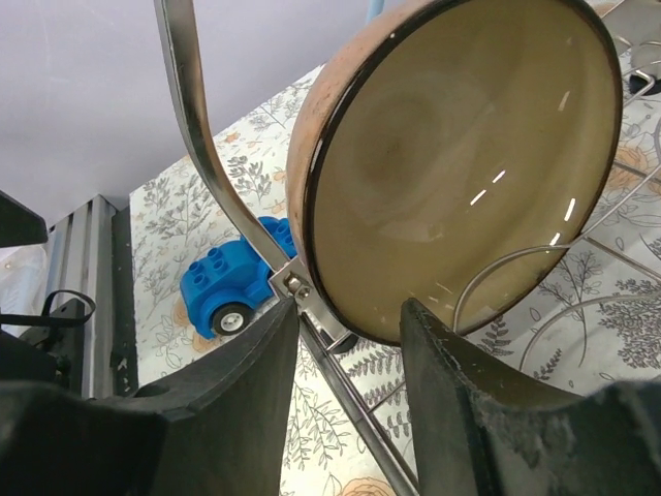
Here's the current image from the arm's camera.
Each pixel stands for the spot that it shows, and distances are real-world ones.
direct distance the point at (505, 105)–the point at (234, 119): 0.464 m.
the point at (234, 119) behind the point at (647, 56) (depth): 0.321 m.
the point at (340, 412) observed depth: 0.236 m.
sensor-to-point at (289, 361) distance: 0.129 m.
distance from camera to the point at (505, 105): 0.177 m.
the point at (521, 336) camera distance: 0.218 m.
point-to-point distance the point at (224, 466)–the point at (340, 412): 0.180 m.
est. distance the point at (647, 56) to the point at (289, 361): 0.289 m.
